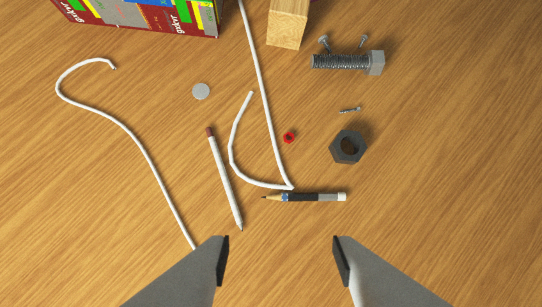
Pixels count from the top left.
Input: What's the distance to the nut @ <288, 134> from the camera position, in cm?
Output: 36.4cm.
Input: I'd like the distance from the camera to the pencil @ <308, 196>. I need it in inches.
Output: 13.5in.
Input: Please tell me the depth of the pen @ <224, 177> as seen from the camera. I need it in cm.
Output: 34.2cm.
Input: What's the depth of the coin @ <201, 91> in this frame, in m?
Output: 0.369m.
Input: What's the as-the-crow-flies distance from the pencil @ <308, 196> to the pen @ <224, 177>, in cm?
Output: 10.3cm.
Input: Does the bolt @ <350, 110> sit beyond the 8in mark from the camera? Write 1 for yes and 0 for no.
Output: 1
